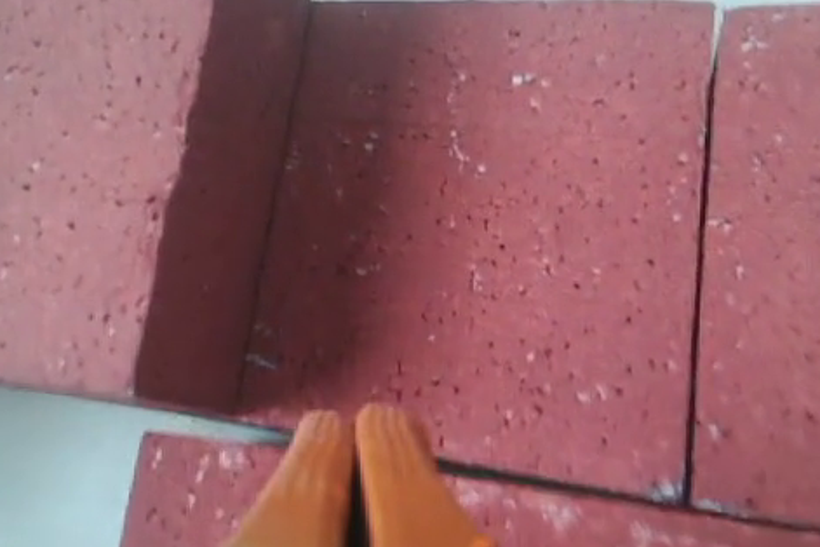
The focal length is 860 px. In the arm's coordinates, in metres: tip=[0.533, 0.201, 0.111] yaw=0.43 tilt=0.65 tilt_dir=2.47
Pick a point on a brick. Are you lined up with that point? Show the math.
Brick: at (808, 438)
Where the gripper would land if lowered vertically: (468, 460)
Error right in the picture: about 0.070 m
Error up in the picture: about 0.006 m
Picture right, in the arm's axes = (cos(yaw), sin(yaw)) = (cos(0.43), sin(0.43)) = (0.909, 0.417)
Picture up, in the arm's axes = (-sin(yaw), cos(yaw)) = (-0.417, 0.909)
Move = error right * picture right + error up * picture up = 0.070 * (0.909, 0.417) + 0.006 * (-0.417, 0.909) = (0.061, 0.035) m
Target = tip + move = (0.533, 0.201) + (0.061, 0.035) = (0.594, 0.236) m
Distance to move = sqrt(0.061^2 + 0.035^2) = 0.070 m
Lined up (within 0.02 m)? 0.070 >= 0.02, so no
